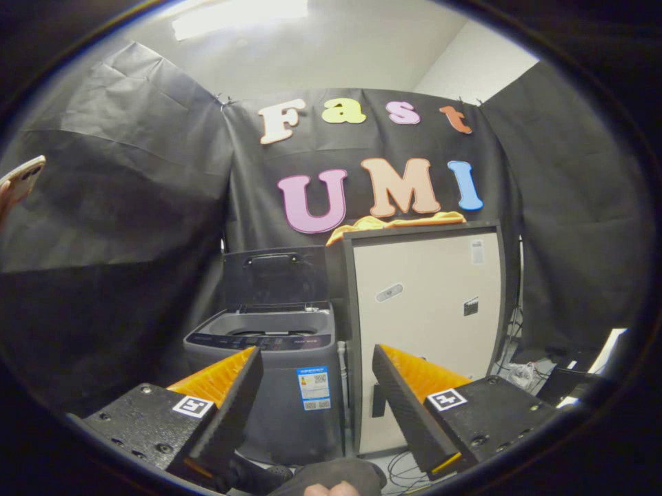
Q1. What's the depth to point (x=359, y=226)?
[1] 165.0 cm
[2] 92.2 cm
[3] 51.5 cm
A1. [3]

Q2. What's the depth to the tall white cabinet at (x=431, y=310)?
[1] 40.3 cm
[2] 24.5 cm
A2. [1]

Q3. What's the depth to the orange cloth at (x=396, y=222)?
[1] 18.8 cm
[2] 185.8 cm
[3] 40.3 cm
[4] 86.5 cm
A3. [3]

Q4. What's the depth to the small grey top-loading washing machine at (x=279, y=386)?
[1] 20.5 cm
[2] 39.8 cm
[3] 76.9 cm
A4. [2]

